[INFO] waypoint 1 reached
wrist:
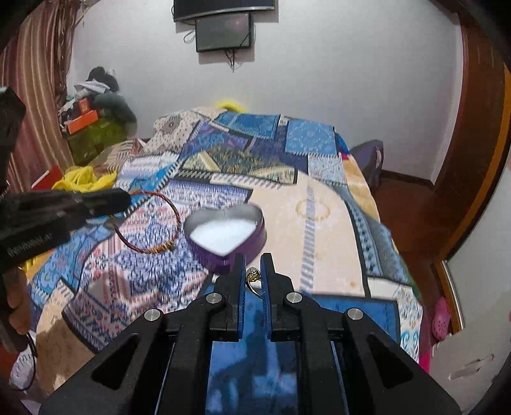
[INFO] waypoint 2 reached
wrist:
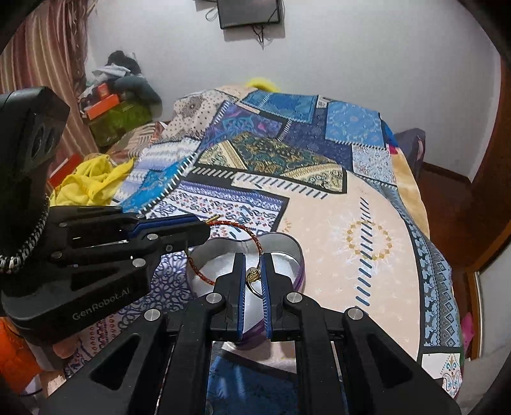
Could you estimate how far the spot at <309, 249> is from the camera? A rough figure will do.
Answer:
19 cm
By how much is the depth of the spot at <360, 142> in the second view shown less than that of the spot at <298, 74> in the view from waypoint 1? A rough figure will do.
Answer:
62 cm
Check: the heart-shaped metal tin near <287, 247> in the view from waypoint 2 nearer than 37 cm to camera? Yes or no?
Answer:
yes
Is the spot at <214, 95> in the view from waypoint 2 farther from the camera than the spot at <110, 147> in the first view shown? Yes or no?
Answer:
no
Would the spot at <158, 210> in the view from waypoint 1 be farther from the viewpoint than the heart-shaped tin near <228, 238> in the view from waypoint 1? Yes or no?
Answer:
yes
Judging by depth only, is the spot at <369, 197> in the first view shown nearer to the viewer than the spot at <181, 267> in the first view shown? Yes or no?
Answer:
no
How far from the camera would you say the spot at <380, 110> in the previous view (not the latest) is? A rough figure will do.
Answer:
114 cm
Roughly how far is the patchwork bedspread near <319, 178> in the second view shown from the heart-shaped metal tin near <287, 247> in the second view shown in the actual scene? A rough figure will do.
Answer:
15 cm
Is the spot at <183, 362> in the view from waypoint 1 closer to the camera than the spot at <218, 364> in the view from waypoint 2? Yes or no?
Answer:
yes
